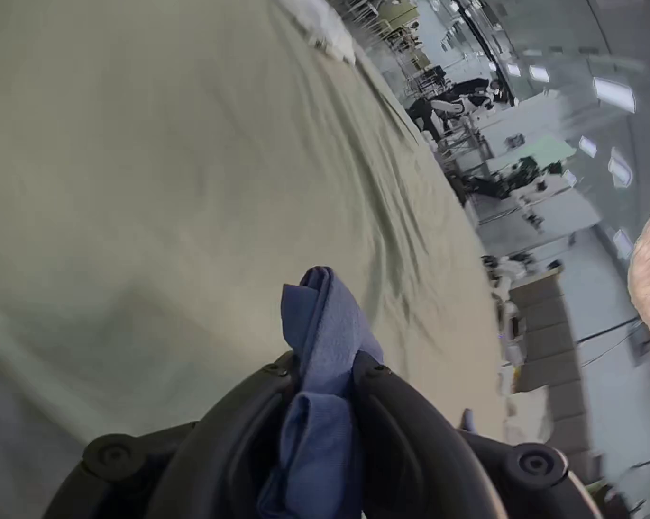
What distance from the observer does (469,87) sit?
3241 millimetres

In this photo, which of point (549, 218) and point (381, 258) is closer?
point (381, 258)

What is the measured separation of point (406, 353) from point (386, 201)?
0.227 m

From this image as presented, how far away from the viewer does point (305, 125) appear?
292 millimetres

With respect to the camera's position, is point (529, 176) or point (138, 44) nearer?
point (138, 44)

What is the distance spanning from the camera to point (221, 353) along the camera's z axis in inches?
5.92

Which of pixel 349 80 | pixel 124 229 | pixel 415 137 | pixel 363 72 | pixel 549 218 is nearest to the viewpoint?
pixel 124 229

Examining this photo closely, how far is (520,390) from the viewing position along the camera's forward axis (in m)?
0.917

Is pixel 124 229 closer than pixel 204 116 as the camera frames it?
Yes

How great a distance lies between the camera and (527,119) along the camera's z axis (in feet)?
13.583

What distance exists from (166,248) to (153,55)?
170mm

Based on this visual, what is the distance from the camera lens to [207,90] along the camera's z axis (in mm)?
189

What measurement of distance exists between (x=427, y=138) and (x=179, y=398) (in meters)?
3.797

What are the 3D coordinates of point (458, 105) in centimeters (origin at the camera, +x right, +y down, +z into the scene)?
(198.3, -227.2, 322.8)

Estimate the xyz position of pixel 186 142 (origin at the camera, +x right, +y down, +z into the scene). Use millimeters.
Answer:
(-101, -83, 166)

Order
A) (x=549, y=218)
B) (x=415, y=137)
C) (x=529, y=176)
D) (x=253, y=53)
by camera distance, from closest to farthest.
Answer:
(x=253, y=53) < (x=415, y=137) < (x=529, y=176) < (x=549, y=218)

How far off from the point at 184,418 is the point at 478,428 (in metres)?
0.630

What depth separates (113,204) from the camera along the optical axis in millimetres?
120

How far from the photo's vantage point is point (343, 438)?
0.069 metres

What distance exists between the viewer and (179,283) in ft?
0.467

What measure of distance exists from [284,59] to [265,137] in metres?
0.175

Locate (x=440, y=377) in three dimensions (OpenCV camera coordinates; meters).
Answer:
(0.179, 0.189, 0.374)

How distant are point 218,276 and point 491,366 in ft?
2.820
